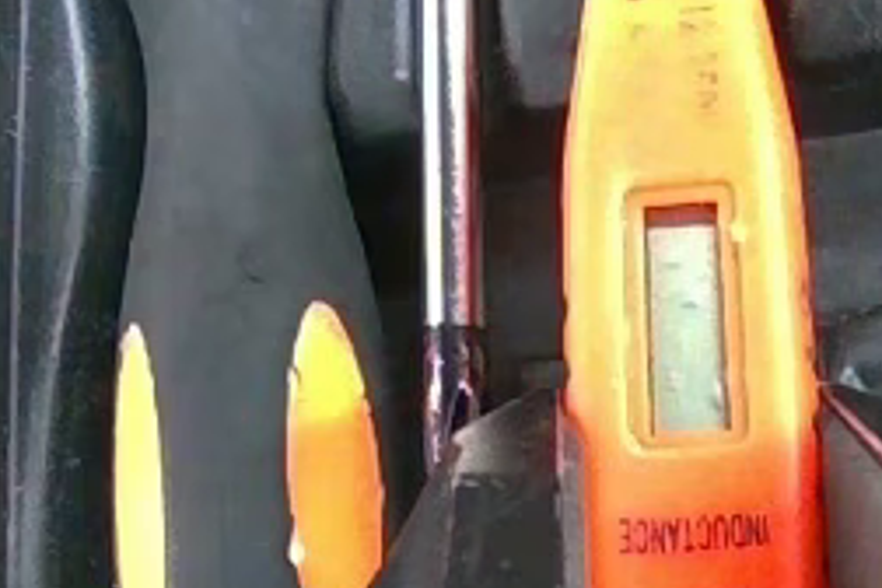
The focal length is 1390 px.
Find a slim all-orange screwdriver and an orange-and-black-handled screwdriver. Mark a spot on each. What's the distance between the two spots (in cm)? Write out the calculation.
Slim all-orange screwdriver: at (687, 393), depth ≈ 8.9 cm
Orange-and-black-handled screwdriver: at (218, 432), depth ≈ 10.0 cm
Offset in the image plane ≈ 3.3 cm
Depth offset = 10.0 - 8.9 = 1.1 cm
Total distance = sqrt(offset in the image plane^2 + depth offset^2) = sqrt(3.3^2 + 1.1^2) = 3.5 cm
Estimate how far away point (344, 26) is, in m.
0.108
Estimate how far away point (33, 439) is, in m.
0.105
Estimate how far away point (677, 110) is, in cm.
9.6
